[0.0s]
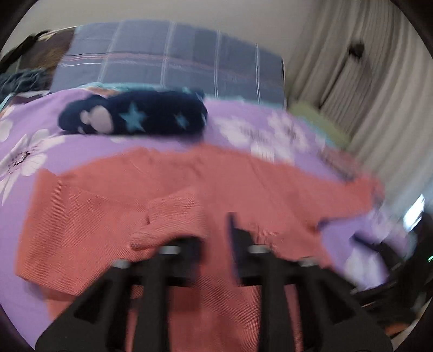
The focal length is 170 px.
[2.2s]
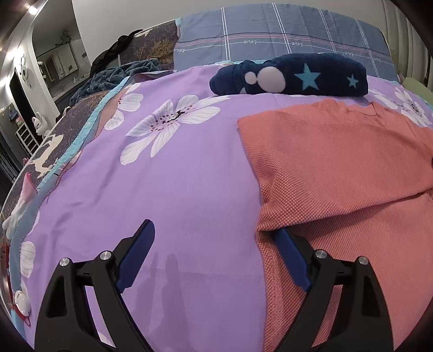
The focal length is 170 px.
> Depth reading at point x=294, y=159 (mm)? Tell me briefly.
Around 145 mm.
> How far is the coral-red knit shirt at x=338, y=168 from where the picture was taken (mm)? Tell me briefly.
129 mm from the camera.
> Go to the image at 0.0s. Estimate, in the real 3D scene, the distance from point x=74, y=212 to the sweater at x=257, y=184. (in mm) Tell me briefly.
275 mm or so.
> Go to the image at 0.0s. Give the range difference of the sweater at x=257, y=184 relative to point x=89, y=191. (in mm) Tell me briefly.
Roughly 110 mm farther from the camera.
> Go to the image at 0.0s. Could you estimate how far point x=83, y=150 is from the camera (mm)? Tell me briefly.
Estimated at 223 mm.
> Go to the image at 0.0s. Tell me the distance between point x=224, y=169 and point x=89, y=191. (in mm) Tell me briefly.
Somewhere around 206 mm.
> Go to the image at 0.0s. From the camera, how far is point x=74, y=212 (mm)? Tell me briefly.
Roughly 140 mm.
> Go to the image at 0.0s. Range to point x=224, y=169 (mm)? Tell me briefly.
274 mm from the camera.
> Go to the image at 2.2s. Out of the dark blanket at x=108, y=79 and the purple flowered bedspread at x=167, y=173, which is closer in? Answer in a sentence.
That's the purple flowered bedspread.
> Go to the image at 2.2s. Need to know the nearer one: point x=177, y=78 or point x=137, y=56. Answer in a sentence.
Point x=177, y=78 is nearer.
